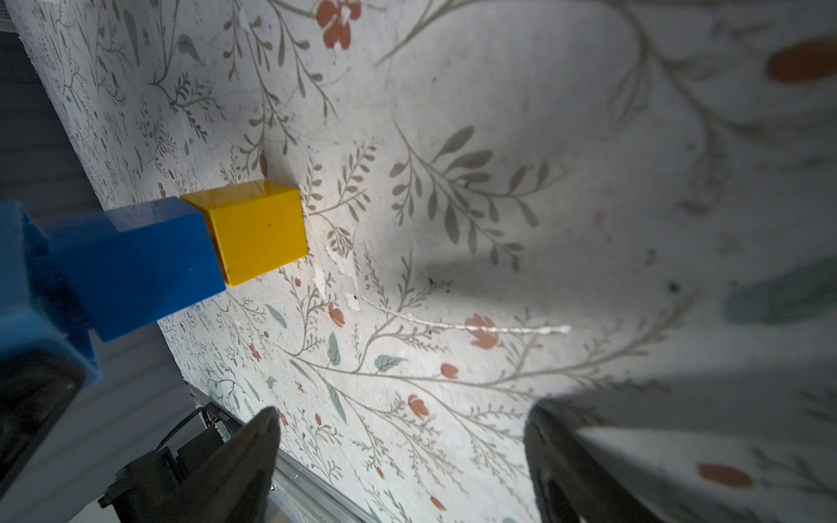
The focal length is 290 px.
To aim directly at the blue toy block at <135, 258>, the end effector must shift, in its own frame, up.
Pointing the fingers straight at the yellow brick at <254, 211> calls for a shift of 6.4cm to the left and 4.9cm up.
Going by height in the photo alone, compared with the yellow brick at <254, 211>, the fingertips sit lower.
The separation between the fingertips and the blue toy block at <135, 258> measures 10.4cm.
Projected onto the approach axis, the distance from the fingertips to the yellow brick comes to 5.5cm.
